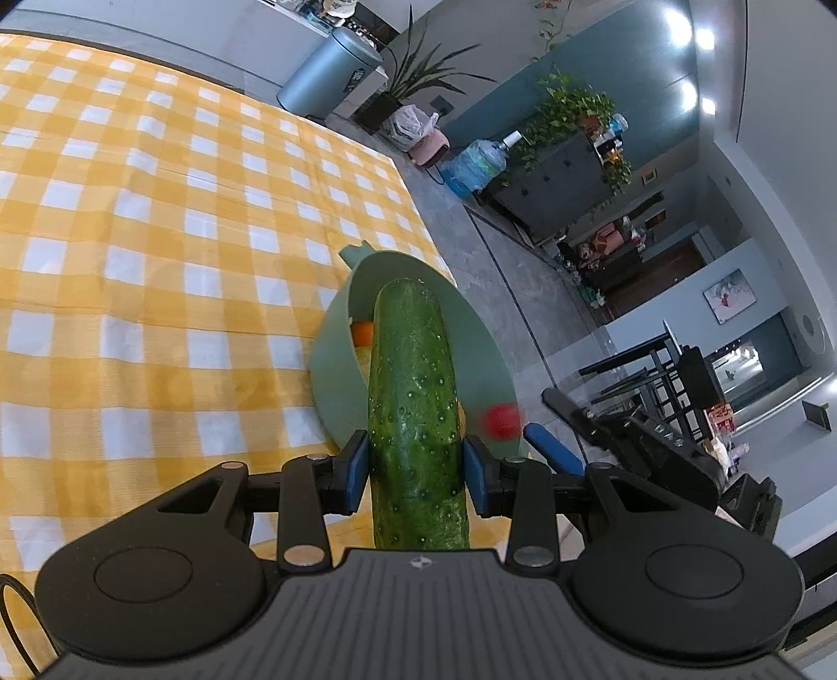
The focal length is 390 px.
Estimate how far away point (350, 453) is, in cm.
11.8
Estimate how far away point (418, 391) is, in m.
0.14
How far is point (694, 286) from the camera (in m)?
3.62
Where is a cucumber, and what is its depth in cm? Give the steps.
Position in the image: (414, 408)
Edge pixels: (367, 417), (459, 412)
Span in pixels = sqrt((459 - 367)^2 + (417 - 412)^2) = 92 px
Physical span ≈ 3.4 cm
Depth = focal length * physical span / span in pixels = 390 * 3.4 / 92 = 14.4 cm
